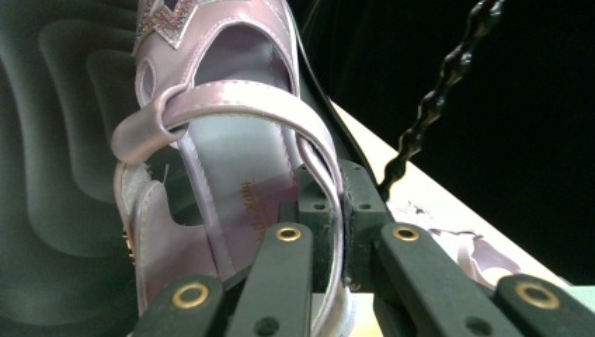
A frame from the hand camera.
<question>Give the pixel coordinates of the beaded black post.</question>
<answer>(x=434, y=106)</answer>
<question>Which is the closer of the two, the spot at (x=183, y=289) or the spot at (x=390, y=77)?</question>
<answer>the spot at (x=183, y=289)</answer>
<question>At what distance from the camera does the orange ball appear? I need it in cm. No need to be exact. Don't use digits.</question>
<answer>no orange ball in view</answer>
